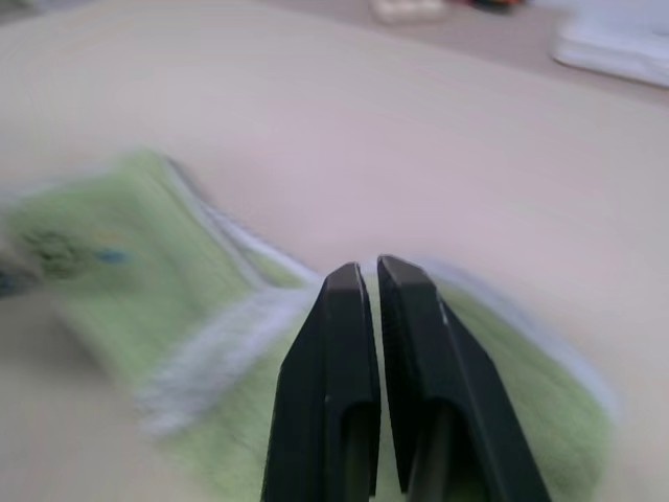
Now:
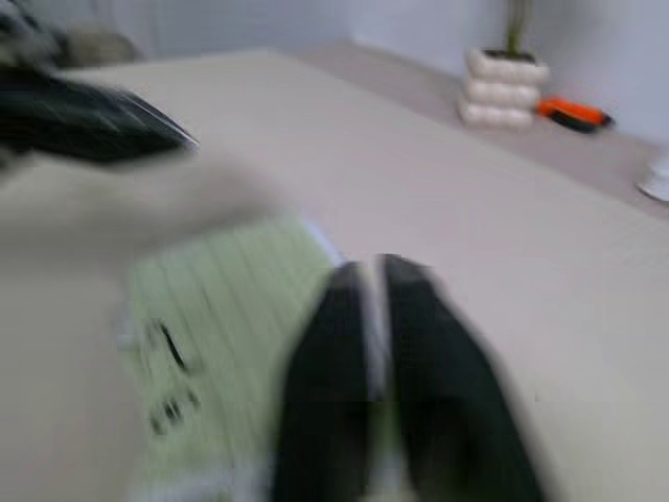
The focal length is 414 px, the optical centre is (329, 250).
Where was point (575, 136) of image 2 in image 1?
[493, 17]
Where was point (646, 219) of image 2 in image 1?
[556, 85]
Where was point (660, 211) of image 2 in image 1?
[570, 76]
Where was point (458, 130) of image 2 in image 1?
[375, 31]
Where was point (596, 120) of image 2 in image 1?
out of view
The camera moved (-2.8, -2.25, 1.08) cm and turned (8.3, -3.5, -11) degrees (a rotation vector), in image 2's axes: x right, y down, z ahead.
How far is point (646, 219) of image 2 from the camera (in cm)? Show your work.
Same point in image 1: (556, 85)
Lens distortion: small
Corrected for the turn = (556, 85) rotated by (-8.3, 3.5, 11) degrees = (602, 194)
Disparity in x = 602 - 646 = -44 px
Pixels from centre = 602 - 329 = 273 px
Depth = (focal length * move right - pixels from centre * move ahead) / disparity = (414 * (-2.8) - 273 * 1.08) / (-44) = (-1159.2 - 294.84) / (-44) = -1454.04 / (-44) = 33.0 cm
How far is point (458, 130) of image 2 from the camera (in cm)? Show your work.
Same point in image 1: (375, 31)
Lens distortion: small
Corrected for the turn = (375, 31) rotated by (-8.3, 3.5, 11) degrees = (431, 115)
Disparity in x = 431 - 458 = -27 px
Pixels from centre = 431 - 329 = 102 px
Depth = (focal length * move right - pixels from centre * move ahead) / disparity = (414 * (-2.8) - 102 * 1.08) / (-27) = (-1159.2 - 110.16) / (-27) = -1269.36 / (-27) = 47.0 cm
